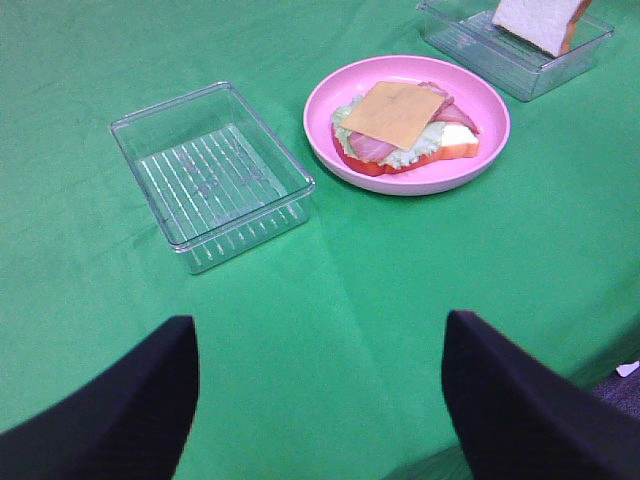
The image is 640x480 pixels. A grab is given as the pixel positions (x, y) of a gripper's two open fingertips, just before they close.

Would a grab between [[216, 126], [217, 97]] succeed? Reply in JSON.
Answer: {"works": true}

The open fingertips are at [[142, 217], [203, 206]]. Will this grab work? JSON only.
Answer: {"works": false, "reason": "off_balance"}

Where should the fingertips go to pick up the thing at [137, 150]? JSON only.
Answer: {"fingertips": [[244, 152], [280, 133]]}

